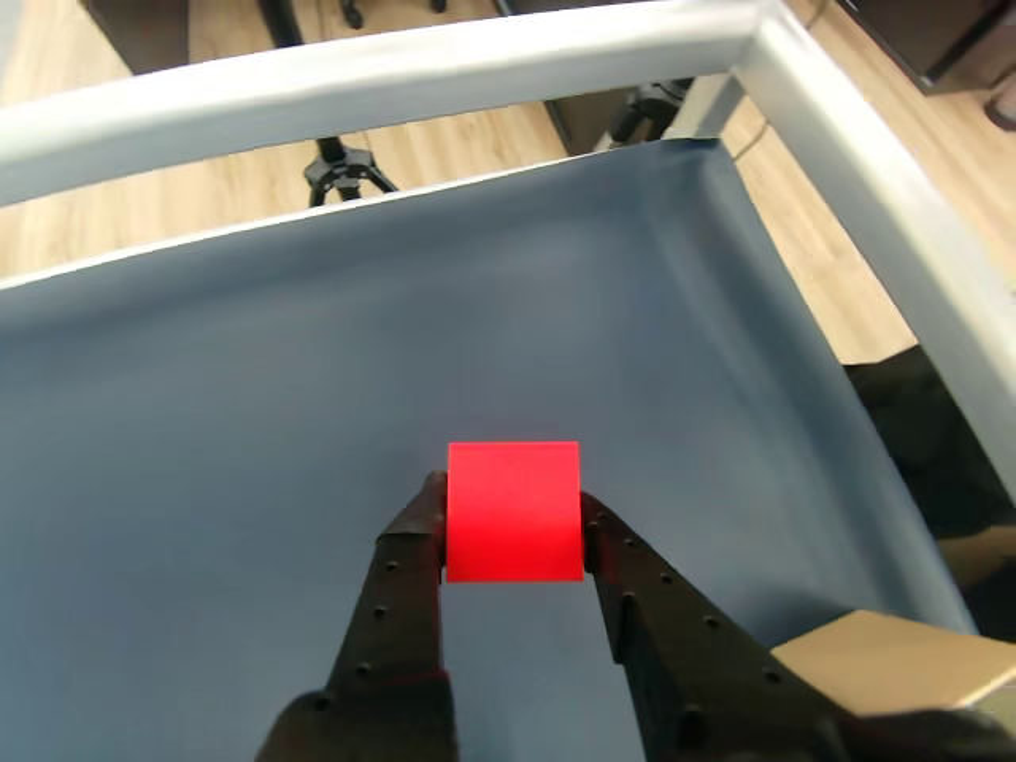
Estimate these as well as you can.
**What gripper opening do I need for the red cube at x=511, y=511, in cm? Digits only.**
3.9

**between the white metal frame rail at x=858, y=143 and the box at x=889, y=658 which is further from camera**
white metal frame rail

